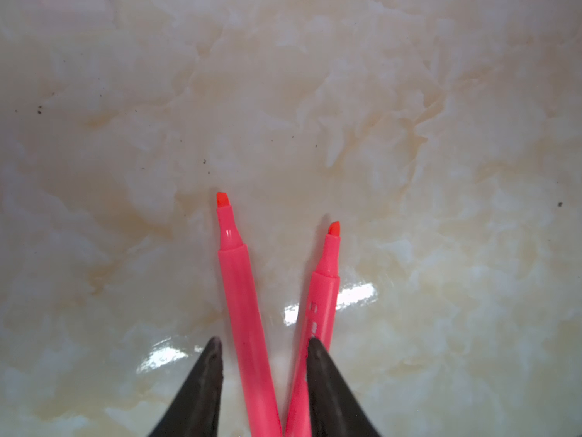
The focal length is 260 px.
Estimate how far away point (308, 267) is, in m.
0.141
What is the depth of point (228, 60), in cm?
13.7
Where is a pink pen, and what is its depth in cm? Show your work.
Location: (319, 307)
Edge pixels: (303, 327), (332, 332)
Size in pixels = sqrt((332 - 303)**2 + (332 - 327)**2) = 29 px
True size ~ 1.5 cm
Distance from the camera = focal length * true size / size in pixels = 260 * 1.5 / 29 = 13.4 cm
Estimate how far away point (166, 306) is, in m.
0.132
